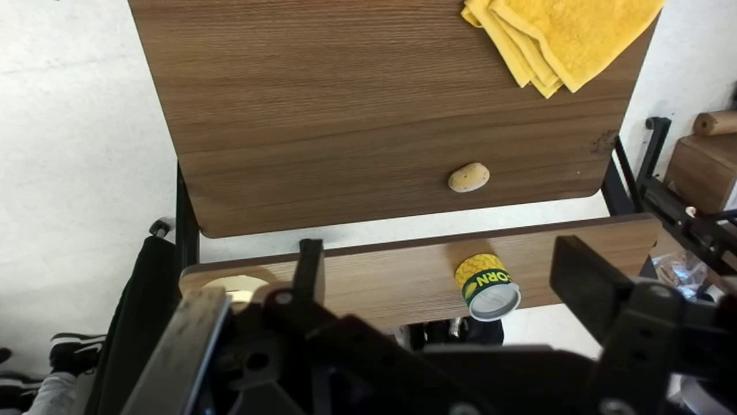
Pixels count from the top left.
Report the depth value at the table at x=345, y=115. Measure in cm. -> Maybe 55.7 centimetres.
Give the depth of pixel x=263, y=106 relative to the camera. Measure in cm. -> 53.3 centimetres from the camera.
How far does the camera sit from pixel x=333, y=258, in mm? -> Close to 576 millimetres.
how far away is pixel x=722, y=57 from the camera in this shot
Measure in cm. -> About 133.9 centimetres from the camera.
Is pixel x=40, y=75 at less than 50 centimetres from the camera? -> no
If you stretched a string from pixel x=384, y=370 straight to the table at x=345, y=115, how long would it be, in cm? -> I'd say 50.1 centimetres.
